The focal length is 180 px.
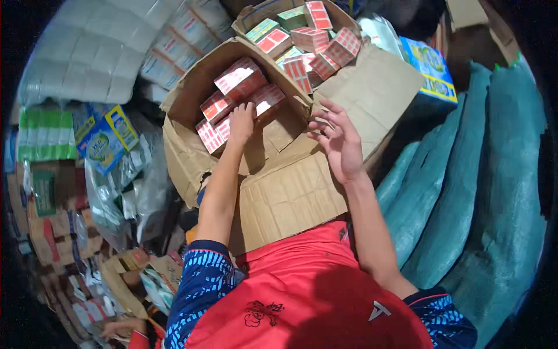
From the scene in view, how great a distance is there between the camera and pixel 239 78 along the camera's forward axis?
0.46 m

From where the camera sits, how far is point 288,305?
21.6 centimetres

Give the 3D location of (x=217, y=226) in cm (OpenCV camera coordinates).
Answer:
(-10.9, 9.1, 29.6)

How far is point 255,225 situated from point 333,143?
23.5 centimetres

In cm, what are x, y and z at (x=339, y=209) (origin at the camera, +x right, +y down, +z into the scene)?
(12.5, 7.1, 35.2)

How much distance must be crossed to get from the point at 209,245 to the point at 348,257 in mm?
285

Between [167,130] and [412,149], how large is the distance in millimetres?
945

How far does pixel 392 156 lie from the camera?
67.5 cm

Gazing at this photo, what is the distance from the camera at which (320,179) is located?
1.230 feet

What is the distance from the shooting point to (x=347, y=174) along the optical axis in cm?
28.5

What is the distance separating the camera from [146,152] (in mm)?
649

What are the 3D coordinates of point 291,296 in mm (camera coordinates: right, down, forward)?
(19, 191, 236)

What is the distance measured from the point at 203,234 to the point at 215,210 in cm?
5.1

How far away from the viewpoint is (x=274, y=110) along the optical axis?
60.7 cm

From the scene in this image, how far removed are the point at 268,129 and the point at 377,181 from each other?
50.7cm

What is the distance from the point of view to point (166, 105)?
0.45 metres

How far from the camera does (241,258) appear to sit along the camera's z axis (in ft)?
1.27

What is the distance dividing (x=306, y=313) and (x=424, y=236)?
0.38 meters
